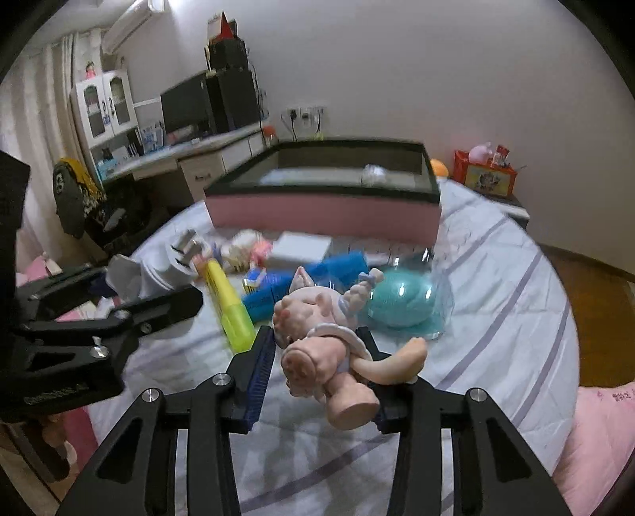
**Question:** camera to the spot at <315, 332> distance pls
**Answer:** 8.3cm

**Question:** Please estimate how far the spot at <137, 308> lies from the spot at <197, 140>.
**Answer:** 140.0cm

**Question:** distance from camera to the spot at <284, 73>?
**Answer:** 106.7cm

